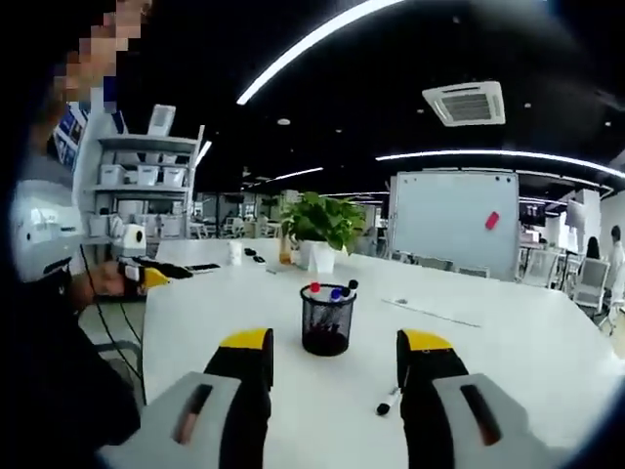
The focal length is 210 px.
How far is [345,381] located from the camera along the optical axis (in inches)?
9.06

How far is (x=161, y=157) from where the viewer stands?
8.234 feet

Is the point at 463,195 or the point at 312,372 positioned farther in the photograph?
the point at 463,195

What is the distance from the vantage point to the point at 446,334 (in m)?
0.34

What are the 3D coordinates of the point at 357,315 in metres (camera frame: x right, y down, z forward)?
(0.072, 0.177, 0.455)

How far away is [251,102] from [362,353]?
3348 millimetres

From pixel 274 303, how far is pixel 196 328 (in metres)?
0.22

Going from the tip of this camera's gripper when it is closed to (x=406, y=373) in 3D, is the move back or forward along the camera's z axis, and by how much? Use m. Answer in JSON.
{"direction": "back", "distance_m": 0.057}

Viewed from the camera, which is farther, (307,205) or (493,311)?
(307,205)

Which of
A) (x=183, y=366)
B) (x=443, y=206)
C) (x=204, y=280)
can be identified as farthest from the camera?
(x=443, y=206)

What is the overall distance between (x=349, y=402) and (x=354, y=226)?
681 millimetres

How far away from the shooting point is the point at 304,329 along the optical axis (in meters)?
0.31

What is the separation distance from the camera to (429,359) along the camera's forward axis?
71 millimetres

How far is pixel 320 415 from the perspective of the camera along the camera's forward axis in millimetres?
166

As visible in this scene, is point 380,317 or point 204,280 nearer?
point 380,317

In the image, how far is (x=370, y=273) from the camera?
0.88 m

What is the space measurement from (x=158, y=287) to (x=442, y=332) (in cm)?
75.2

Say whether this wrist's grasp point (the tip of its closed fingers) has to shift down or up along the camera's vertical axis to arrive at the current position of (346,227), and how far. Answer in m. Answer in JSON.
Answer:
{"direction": "up", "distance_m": 0.103}

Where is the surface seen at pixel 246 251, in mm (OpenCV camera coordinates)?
(-456, 70, 1102)

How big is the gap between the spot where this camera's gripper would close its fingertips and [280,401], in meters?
0.16

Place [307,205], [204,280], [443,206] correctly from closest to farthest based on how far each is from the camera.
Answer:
[204,280] → [307,205] → [443,206]

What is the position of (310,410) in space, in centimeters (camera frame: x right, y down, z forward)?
(-1.9, 19.5, 17.3)

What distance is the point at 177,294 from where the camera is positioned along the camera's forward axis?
0.43 meters

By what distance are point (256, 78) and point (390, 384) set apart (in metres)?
2.82

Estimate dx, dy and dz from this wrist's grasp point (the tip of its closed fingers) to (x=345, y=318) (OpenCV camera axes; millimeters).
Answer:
(16, 63, 165)

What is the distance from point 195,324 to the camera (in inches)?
12.48

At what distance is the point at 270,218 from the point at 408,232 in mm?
4863
